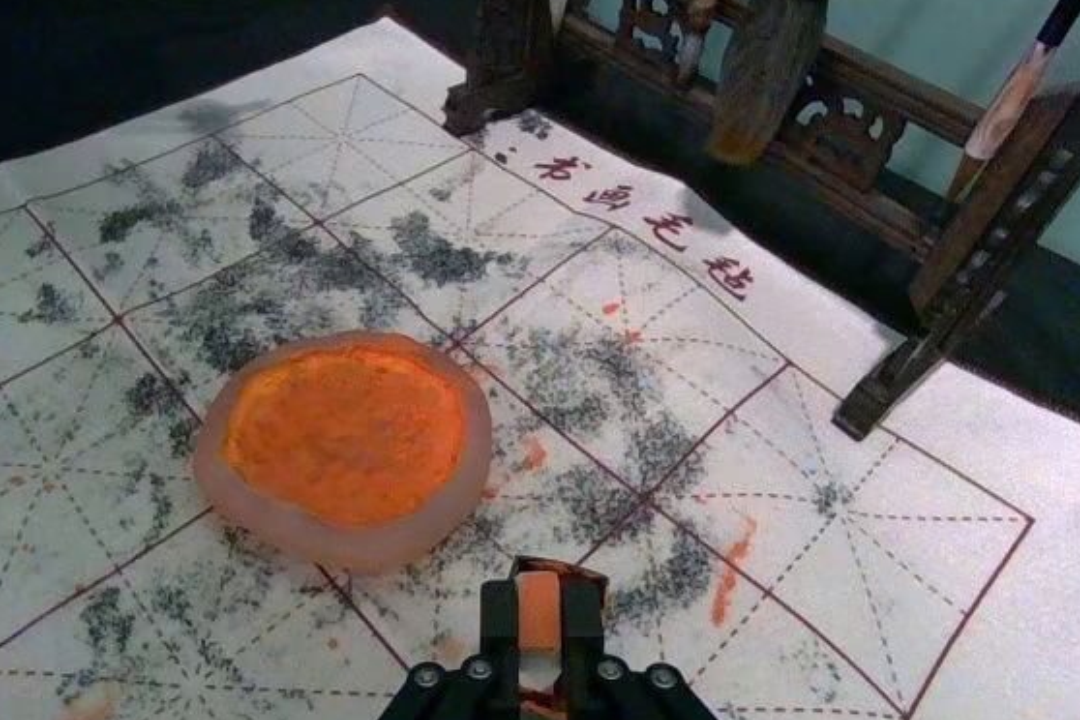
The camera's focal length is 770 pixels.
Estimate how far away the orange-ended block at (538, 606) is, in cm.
15.0
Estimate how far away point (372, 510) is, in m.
0.24
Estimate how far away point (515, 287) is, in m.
0.33
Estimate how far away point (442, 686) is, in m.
0.13
